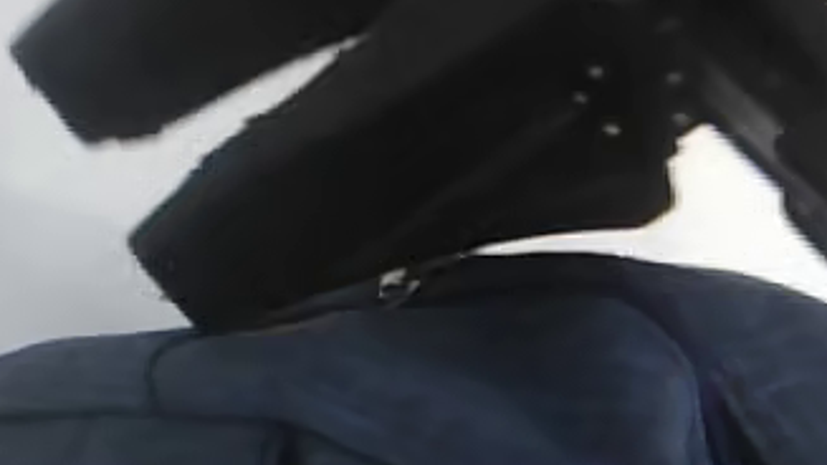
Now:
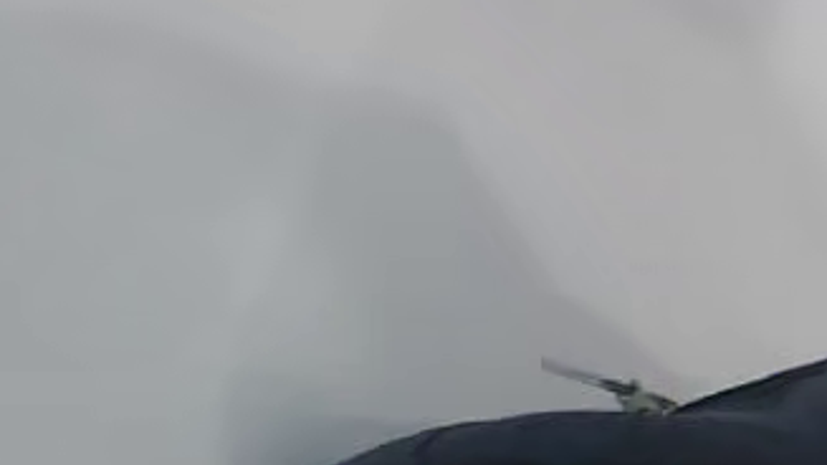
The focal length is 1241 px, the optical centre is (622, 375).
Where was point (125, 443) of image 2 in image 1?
out of view
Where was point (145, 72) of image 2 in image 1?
out of view
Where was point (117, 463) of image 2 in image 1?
out of view
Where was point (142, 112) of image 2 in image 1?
out of view
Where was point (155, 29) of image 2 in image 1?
out of view
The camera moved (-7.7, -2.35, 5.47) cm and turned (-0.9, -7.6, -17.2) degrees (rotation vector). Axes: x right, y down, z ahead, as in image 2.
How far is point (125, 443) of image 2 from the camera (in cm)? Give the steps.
Same point in image 1: out of view, so can't triangulate
Estimated depth ≈ 30.1 cm
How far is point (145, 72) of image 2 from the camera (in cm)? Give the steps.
Same point in image 1: out of view, so can't triangulate
Estimated depth ≈ 31.6 cm
